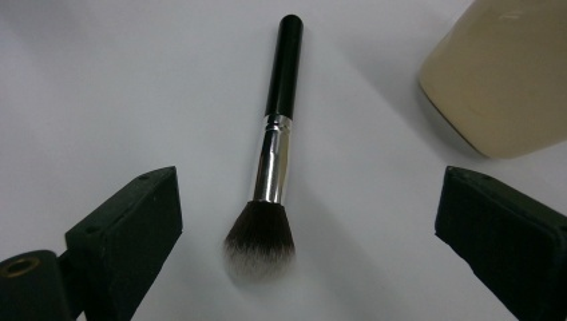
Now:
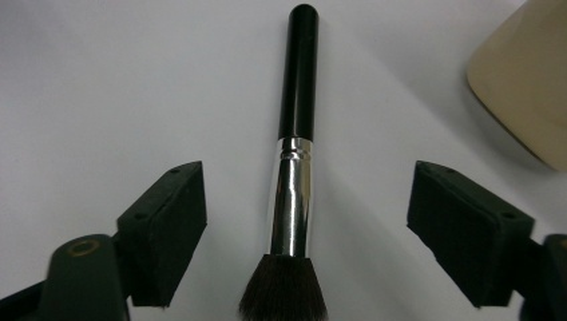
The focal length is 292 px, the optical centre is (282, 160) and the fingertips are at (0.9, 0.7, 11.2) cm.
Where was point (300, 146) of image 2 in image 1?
[281, 122]
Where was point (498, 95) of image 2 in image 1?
[441, 95]
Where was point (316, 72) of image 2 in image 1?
[298, 68]
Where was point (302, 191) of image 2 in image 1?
[280, 155]
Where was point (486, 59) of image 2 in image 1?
[431, 66]
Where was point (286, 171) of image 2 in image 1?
[268, 138]
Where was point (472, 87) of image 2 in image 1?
[424, 90]
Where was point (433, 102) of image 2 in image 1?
[394, 101]
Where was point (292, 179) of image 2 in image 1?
[272, 146]
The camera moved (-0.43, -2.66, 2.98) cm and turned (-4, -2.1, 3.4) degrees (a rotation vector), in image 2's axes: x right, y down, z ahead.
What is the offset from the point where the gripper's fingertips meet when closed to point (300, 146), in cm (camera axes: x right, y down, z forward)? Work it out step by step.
Same point in image 1: (281, 122)
Lens distortion: small
With the camera's turn undone = (281, 122) rotated by (4, 2.1, -3.4) degrees = (289, 101)
Parallax in y = 101 − 146 = -45 px
Pixels from centre = 101 − 160 = -59 px
Depth = (focal length × move down − pixels from centre × move ahead) / parallax = (292 × (-2.66) − (-59) × 2.98) / (-45) = (-776.72 − (-175.82)) / (-45) = -600.9 / (-45) = 13.4 cm
Right of the camera = (x − centre x) × depth / focal length = (300 − 282) × 13.4 / 292 = 0.8 cm
Down from the camera = (y − centre y) × depth / focal length = (146 − 160) × 13.4 / 292 = -0.6 cm
From the fingertips = (right, down, depth) − fingertips = (0.8, -0.6, 13.4) − (0.9, 0.7, 11.2) = (-0.1, -1.3, 2.2) cm
Between the fingers? no
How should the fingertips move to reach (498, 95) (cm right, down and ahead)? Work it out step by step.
Same point in image 1: (441, 95)
Lens distortion: small
With the camera's turn undone = (441, 95) rotated by (4, 2.1, -3.4) degrees = (454, 62)
Parallax in x = 454 − 498 = -44 px
Pixels from centre = 454 − 282 = 172 px
Depth = (focal length × move right − pixels from centre × move ahead) / parallax = (292 × (-0.43) − 172 × 2.98) / (-44) = (-125.56 − 512.56) / (-44) = -638.12 / (-44) = 14.5 cm
Right of the camera = (x − centre x) × depth / focal length = (498 − 282) × 14.5 / 292 = 10.7 cm
Down from the camera = (y − centre y) × depth / focal length = (95 − 160) × 14.5 / 292 = -3.2 cm
From the fingertips = (right, down, depth) − fingertips = (10.7, -3.2, 14.5) − (0.9, 0.7, 11.2) = (9.8, -3.9, 3.3) cm
Between the fingers? no
